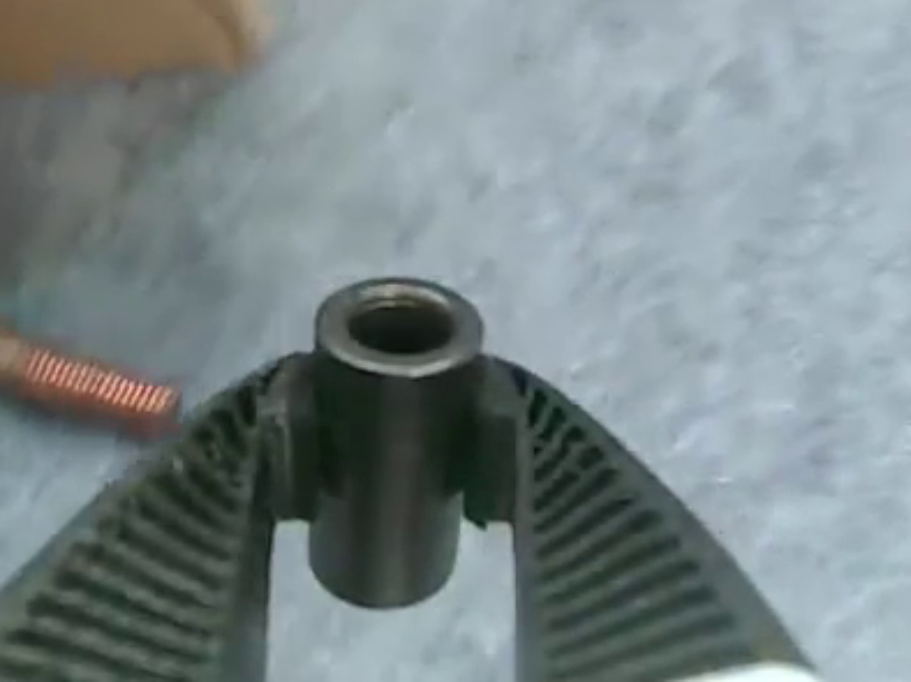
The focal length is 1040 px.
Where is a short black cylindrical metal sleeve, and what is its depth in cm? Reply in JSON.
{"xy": [396, 364], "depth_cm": 11.2}
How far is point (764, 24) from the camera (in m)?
0.208
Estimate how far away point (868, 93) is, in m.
0.204
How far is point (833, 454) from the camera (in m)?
0.187
